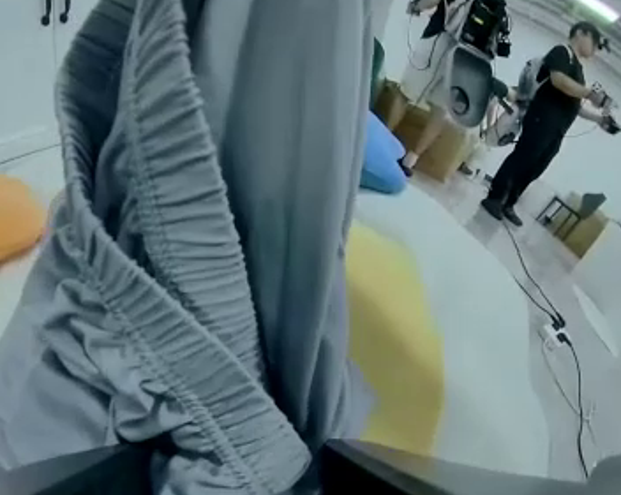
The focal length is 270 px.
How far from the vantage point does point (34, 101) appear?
34.1 centimetres

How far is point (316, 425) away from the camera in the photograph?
82mm

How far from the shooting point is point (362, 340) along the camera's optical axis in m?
0.19

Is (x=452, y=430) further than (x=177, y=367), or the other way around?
(x=452, y=430)

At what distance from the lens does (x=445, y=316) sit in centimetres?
26.1

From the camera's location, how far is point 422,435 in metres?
0.15

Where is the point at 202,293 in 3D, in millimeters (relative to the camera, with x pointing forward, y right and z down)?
(67, -29, 12)

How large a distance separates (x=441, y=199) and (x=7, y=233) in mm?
2001

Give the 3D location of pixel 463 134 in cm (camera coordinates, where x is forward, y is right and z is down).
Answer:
(202.5, 118.4, -89.3)

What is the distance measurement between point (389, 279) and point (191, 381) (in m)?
0.23

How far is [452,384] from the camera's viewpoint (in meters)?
0.20

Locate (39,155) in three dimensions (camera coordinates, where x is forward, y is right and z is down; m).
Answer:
(0.387, -0.542, -0.238)

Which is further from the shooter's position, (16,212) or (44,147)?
(44,147)

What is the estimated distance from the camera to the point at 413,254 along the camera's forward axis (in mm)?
323

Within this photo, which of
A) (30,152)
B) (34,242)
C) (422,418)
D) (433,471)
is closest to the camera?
(433,471)

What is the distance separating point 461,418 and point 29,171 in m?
0.68

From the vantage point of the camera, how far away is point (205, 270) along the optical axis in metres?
0.07

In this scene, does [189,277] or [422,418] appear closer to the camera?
[189,277]

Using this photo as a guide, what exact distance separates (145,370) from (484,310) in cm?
35.1

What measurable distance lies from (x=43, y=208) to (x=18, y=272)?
95 millimetres

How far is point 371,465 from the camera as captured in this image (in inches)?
2.23

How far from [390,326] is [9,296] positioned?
0.34 m

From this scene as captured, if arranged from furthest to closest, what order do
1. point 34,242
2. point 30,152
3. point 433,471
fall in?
point 30,152
point 34,242
point 433,471
